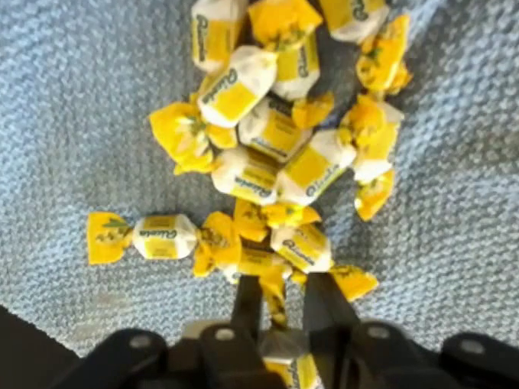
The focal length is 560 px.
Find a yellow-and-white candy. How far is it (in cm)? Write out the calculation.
Location: (240, 85)
Opposite edges: (207, 121), (268, 52)
Apparent size = √((268 − 207)² + (121 − 52)²) = 92 px
True size ≈ 2.7 cm
Distance from the camera = focal length × true size / apparent size = 560 × 2.7 / 92 = 16.4 cm
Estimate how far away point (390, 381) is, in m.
0.102
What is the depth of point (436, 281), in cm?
21.9
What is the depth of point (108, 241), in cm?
22.0
